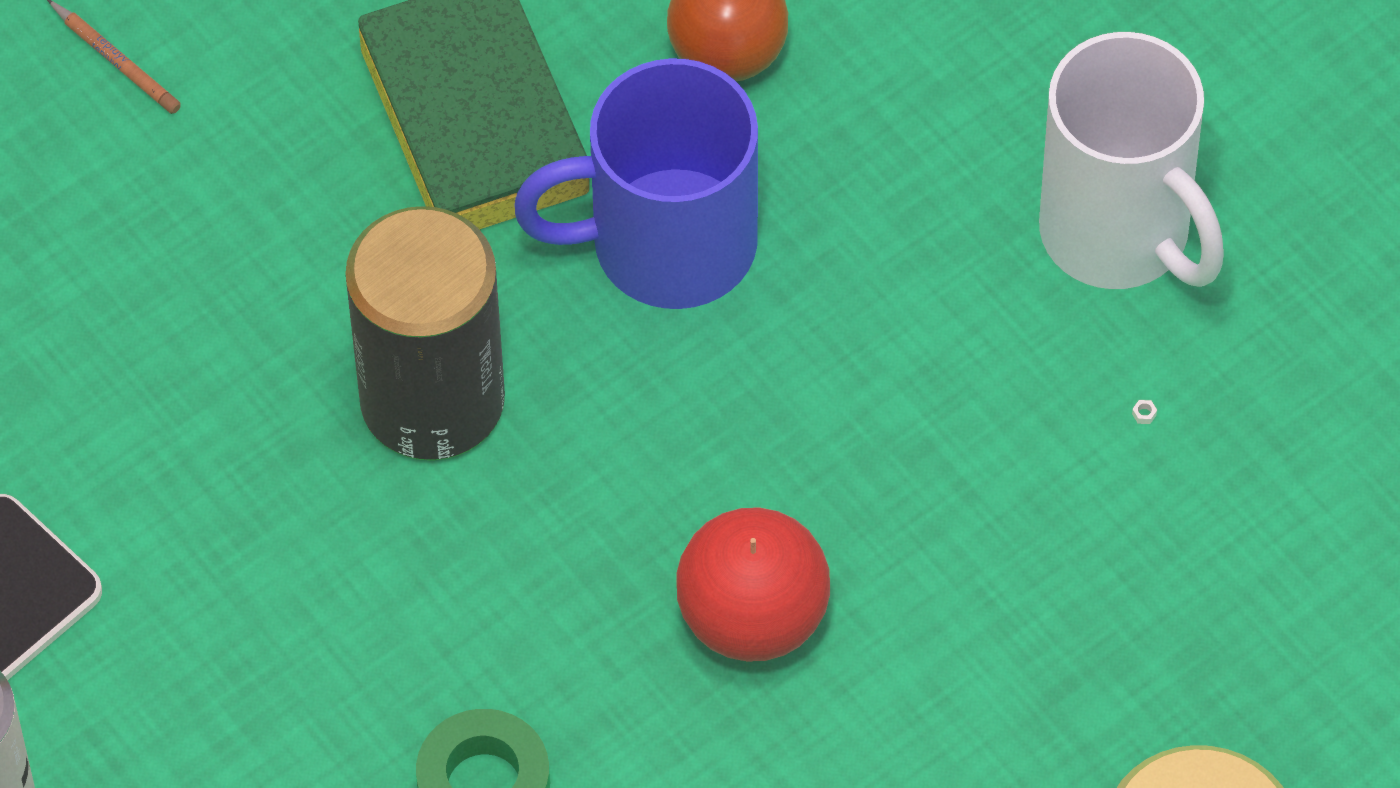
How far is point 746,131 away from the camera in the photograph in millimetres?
2859

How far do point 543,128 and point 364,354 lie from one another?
17.4 cm

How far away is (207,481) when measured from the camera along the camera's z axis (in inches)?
112.58

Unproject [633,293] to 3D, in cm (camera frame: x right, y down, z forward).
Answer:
(-3.1, -4.6, 290.0)

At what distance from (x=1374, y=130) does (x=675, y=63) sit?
1.113 ft

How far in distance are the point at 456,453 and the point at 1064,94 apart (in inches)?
12.56

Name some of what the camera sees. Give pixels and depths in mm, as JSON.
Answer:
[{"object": "nut", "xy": [1147, 406], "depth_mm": 2872}, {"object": "pen", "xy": [117, 59], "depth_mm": 2961}]

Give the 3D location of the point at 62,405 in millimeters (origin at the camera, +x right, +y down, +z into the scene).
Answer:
(-290, 5, 2879)

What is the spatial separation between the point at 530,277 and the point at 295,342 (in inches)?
4.43

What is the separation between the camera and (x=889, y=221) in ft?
9.590

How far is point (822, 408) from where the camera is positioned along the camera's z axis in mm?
2875

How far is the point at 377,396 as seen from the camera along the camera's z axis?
2.824 m

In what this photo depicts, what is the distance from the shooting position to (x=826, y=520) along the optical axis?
2848 mm

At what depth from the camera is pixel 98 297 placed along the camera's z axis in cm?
290.7

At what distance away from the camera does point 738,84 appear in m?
2.847
